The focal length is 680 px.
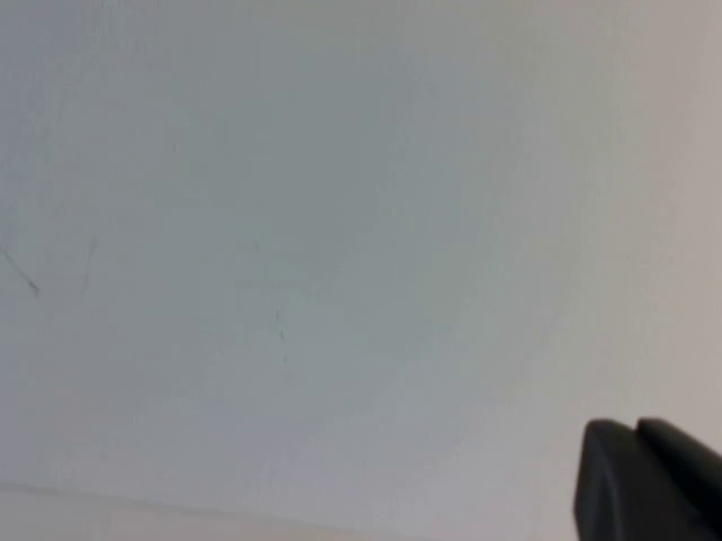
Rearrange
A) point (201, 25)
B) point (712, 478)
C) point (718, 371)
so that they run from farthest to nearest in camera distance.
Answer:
point (718, 371) > point (201, 25) > point (712, 478)

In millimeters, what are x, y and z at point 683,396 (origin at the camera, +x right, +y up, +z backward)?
(296, -101, -630)

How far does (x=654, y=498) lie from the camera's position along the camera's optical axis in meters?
0.09

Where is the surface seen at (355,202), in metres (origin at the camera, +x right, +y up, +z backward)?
(-0.002, 0.064, -0.529)

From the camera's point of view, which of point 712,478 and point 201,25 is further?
point 201,25

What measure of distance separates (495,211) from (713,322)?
0.762 ft

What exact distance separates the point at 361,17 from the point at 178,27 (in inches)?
4.92

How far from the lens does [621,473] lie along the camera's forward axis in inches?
3.75

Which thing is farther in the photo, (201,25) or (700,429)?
(700,429)

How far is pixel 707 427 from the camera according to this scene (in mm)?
646

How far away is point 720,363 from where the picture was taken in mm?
625

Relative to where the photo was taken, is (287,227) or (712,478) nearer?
(712,478)

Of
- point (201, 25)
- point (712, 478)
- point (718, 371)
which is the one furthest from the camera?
point (718, 371)

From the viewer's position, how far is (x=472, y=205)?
54.2 centimetres

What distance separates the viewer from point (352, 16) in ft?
1.57

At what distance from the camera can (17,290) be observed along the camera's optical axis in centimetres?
52.5

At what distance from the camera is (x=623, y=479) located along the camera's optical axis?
0.308 feet

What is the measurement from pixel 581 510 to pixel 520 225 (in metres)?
0.45

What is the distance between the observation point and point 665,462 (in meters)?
0.10

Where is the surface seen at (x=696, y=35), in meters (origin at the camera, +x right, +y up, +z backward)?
(0.253, 0.188, -0.518)

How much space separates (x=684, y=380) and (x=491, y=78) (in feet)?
1.09

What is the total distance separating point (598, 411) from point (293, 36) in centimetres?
41.6

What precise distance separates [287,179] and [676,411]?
16.37 inches
